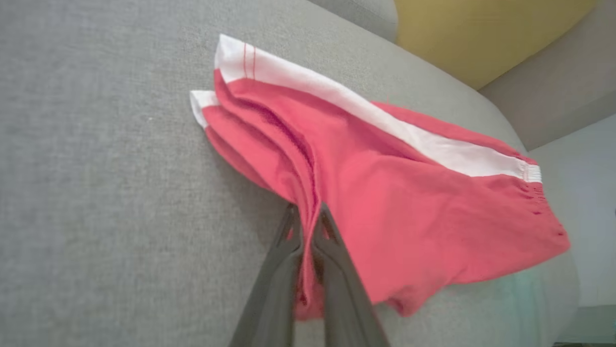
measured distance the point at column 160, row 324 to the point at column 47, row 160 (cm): 8.4
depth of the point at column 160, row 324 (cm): 9.6
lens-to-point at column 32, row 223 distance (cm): 8.8
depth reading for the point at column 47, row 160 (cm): 9.8
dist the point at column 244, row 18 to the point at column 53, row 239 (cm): 19.5
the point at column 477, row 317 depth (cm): 21.0
